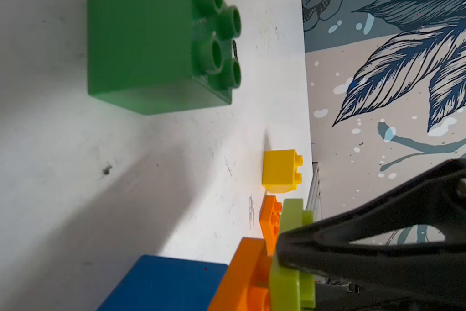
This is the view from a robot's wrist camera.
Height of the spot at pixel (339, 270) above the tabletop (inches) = 3
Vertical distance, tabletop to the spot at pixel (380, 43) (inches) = 4
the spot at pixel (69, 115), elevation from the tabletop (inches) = 0
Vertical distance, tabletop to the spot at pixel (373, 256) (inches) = 3
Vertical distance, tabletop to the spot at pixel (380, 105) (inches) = 5
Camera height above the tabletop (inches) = 3
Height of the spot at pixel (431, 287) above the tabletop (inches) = 4
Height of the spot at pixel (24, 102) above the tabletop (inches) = 0
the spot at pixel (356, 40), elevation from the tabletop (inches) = 3
